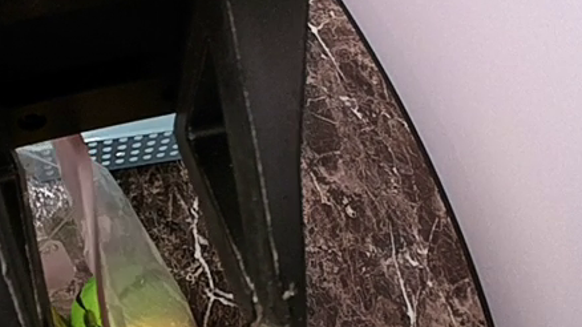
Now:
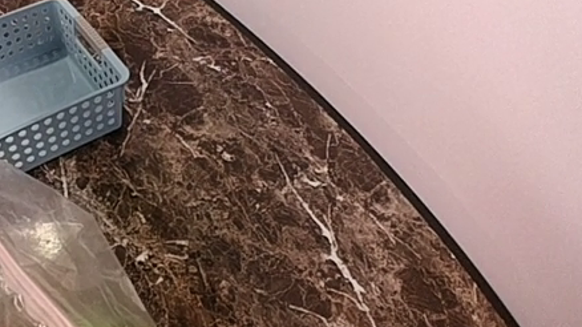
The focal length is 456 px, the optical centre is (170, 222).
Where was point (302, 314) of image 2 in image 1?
out of view
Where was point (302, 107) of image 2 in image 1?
[421, 182]
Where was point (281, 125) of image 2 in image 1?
[400, 195]
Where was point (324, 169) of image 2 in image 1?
[425, 251]
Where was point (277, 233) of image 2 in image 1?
[372, 300]
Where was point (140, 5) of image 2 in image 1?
hidden
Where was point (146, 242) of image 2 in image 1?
hidden
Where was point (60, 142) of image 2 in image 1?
hidden
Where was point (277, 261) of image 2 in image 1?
out of view
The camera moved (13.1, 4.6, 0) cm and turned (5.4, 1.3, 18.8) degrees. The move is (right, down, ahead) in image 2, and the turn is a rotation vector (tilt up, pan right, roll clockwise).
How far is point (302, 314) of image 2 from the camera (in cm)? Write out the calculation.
Match in image 1: out of view, so can't triangulate
Estimated depth: about 44.3 cm
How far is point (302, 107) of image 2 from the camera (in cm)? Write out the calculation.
Match in image 1: (421, 182)
Lens distortion: too large to triangulate
Estimated depth: about 58.4 cm
